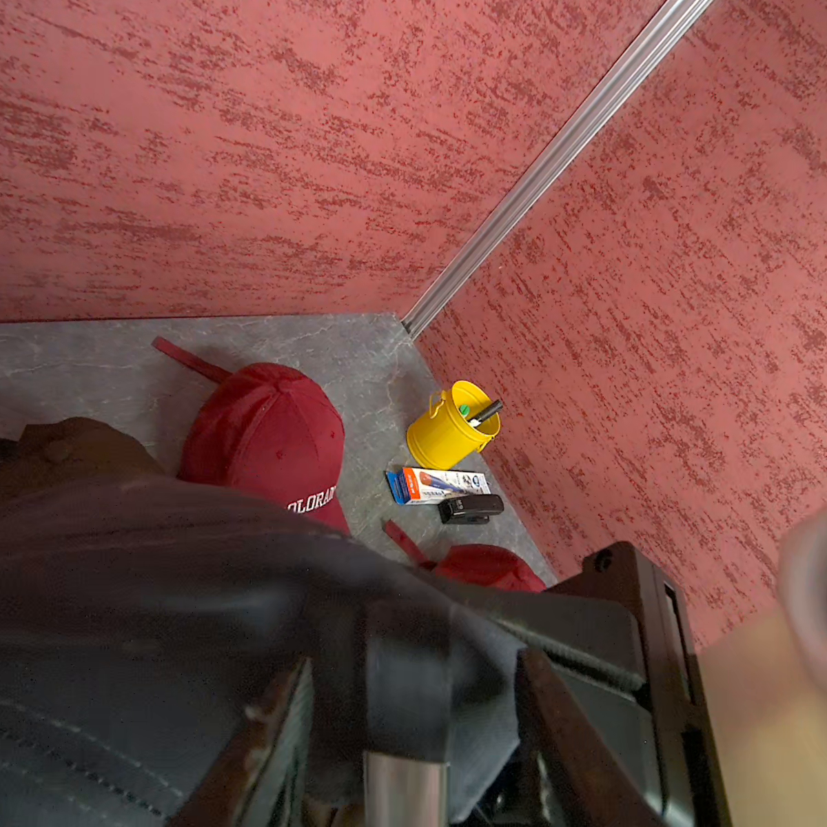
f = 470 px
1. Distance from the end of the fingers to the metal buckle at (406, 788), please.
Around 19 mm to the metal buckle at (406, 788).
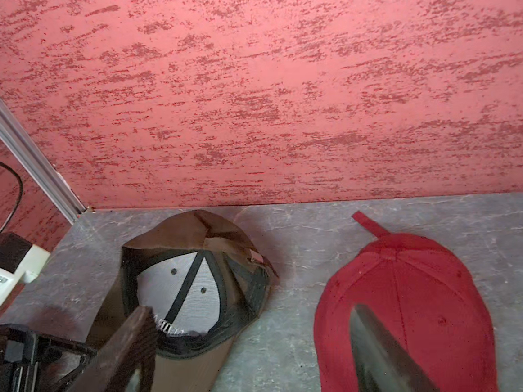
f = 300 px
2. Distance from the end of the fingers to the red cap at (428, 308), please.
Around 257 mm to the red cap at (428, 308).
